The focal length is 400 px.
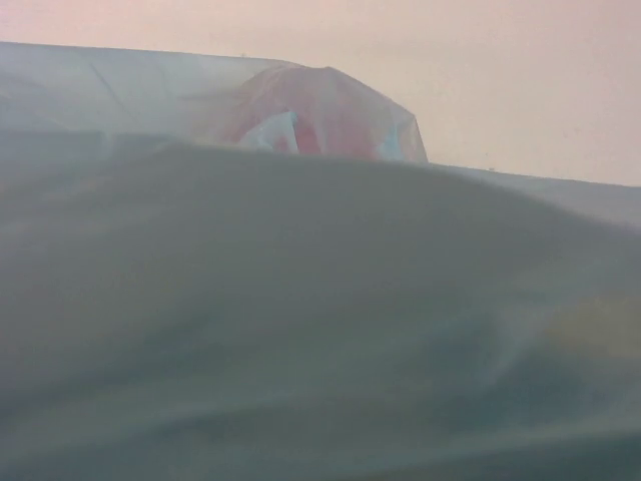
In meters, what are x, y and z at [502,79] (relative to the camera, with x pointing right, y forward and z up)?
(0.134, 0.283, 0.115)

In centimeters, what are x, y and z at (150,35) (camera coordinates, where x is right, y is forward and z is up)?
(-9.5, 22.4, 11.6)

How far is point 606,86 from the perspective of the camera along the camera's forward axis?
12.15 inches

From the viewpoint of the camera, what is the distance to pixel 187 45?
0.228 metres

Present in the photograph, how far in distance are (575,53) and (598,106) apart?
0.046m

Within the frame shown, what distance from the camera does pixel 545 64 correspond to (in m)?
0.297

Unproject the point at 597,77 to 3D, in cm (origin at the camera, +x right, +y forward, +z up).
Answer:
(22.2, 30.8, 12.7)

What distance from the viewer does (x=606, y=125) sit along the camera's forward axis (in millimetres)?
300

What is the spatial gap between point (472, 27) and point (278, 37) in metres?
0.147

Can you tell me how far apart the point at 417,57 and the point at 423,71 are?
0.036 feet

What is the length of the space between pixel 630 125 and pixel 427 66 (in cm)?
17.7

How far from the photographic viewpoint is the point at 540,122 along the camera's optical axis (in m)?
0.284

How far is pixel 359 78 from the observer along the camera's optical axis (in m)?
0.256

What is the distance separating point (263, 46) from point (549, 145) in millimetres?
210

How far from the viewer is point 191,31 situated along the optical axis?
0.231 metres

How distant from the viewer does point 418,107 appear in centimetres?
26.2

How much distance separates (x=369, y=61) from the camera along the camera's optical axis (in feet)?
0.853

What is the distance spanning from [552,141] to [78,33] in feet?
1.022
